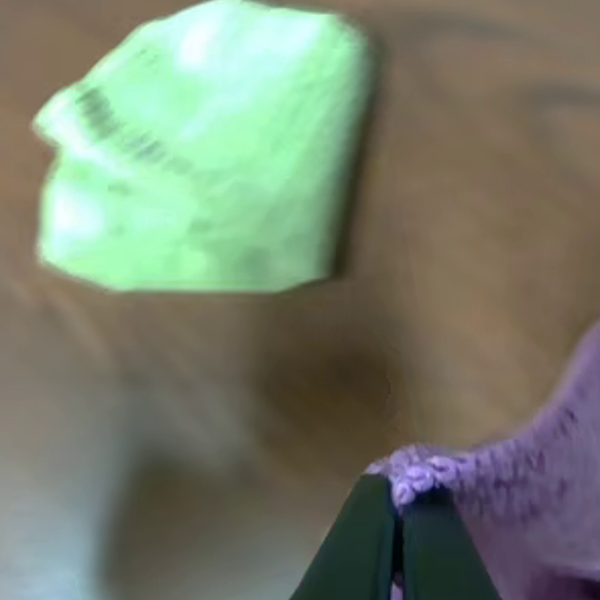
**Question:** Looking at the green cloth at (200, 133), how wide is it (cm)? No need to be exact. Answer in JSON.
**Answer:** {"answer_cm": 15}

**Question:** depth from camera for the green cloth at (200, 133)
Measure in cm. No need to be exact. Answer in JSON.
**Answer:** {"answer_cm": 34}

